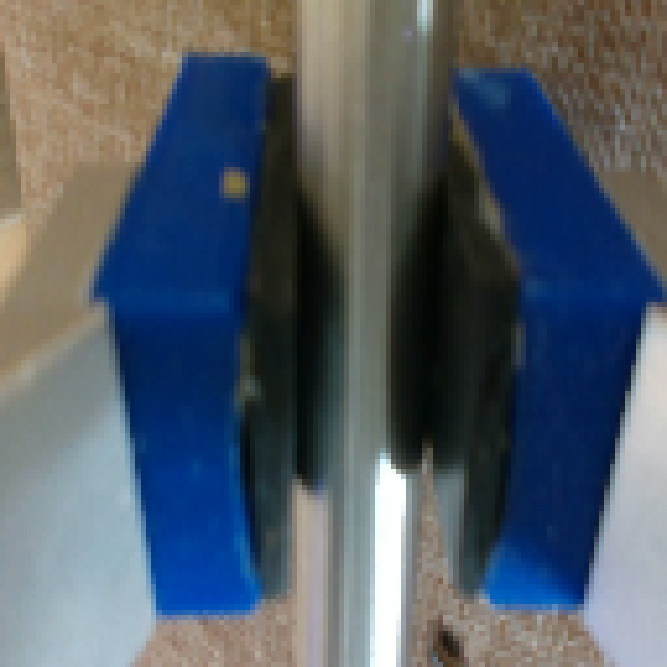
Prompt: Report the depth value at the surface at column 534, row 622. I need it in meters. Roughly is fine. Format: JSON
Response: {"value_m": 0.30}

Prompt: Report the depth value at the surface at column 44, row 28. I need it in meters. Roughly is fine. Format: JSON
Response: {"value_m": 0.34}

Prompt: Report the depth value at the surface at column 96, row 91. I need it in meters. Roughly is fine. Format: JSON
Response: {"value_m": 0.33}

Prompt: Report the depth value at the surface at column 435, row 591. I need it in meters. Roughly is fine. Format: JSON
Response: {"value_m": 0.32}

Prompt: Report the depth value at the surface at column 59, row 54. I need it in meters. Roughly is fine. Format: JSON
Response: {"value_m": 0.34}

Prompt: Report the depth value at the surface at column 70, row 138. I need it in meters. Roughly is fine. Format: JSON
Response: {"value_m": 0.34}

